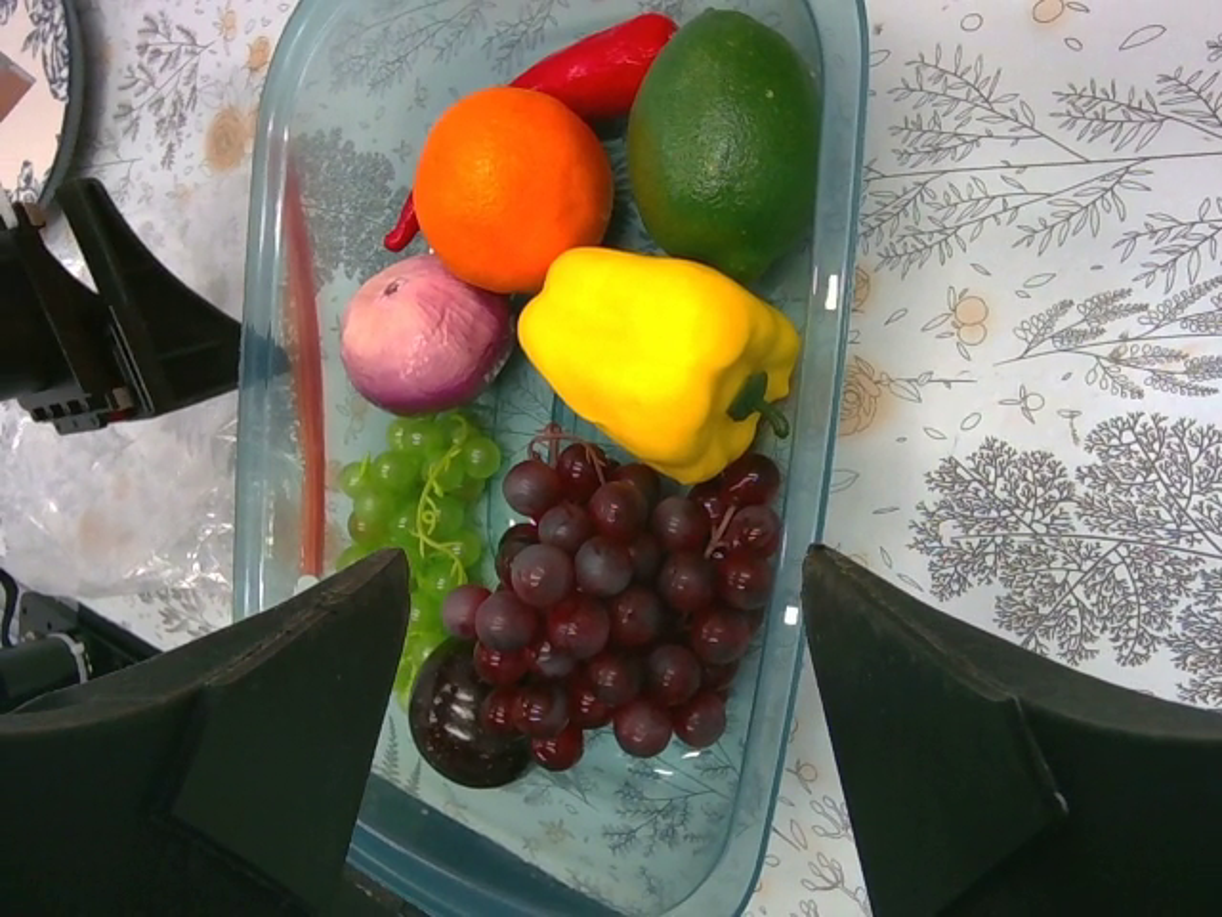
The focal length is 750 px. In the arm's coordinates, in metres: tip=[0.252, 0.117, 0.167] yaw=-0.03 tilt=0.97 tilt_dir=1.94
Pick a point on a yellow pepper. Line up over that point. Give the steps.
Yellow pepper: at (659, 352)
Where the gripper would land: (815, 514)
Offset right in the image ≈ -0.028 m
Offset up in the image ≈ 0.053 m
Image right, in the arm's axes = (cos(yaw), sin(yaw)) = (cos(-0.03), sin(-0.03)) = (1.000, -0.030)
Image up, in the arm's axes = (-sin(yaw), cos(yaw)) = (0.030, 1.000)
Move = offset right × image right + offset up × image up = -0.028 × (1.000, -0.030) + 0.053 × (0.030, 1.000) = (-0.026, 0.054) m
New position = tip + move = (0.252, 0.117) + (-0.026, 0.054) = (0.226, 0.171) m
Distance to move = √((-0.026)² + 0.054²) = 0.060 m
Already lined up (within 0.02 m)? 0.060 ≥ 0.02, so no
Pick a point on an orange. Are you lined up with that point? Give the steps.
Orange: at (516, 186)
Where the gripper would land: (815, 514)
Offset right in the image ≈ -0.084 m
Offset up in the image ≈ 0.116 m
Image right, in the arm's axes = (cos(yaw), sin(yaw)) = (cos(-0.03), sin(-0.03)) = (1.000, -0.030)
Image up, in the arm's axes = (-sin(yaw), cos(yaw)) = (0.030, 1.000)
Move = offset right × image right + offset up × image up = -0.084 × (1.000, -0.030) + 0.116 × (0.030, 1.000) = (-0.081, 0.119) m
New position = tip + move = (0.252, 0.117) + (-0.081, 0.119) = (0.171, 0.236) m
Distance to move = √((-0.081)² + 0.119²) = 0.144 m
Lined up (within 0.02 m)? 0.144 ≥ 0.02, so no
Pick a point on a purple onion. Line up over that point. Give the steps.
Purple onion: at (426, 335)
Where the gripper would land: (815, 514)
Offset right in the image ≈ -0.134 m
Offset up in the image ≈ 0.069 m
Image right, in the arm's axes = (cos(yaw), sin(yaw)) = (cos(-0.03), sin(-0.03)) = (1.000, -0.030)
Image up, in the arm's axes = (-sin(yaw), cos(yaw)) = (0.030, 1.000)
Move = offset right × image right + offset up × image up = -0.134 × (1.000, -0.030) + 0.069 × (0.030, 1.000) = (-0.132, 0.073) m
New position = tip + move = (0.252, 0.117) + (-0.132, 0.073) = (0.120, 0.190) m
Distance to move = √((-0.132)² + 0.073²) = 0.151 m
Already lined up (within 0.02 m)? 0.151 ≥ 0.02, so no
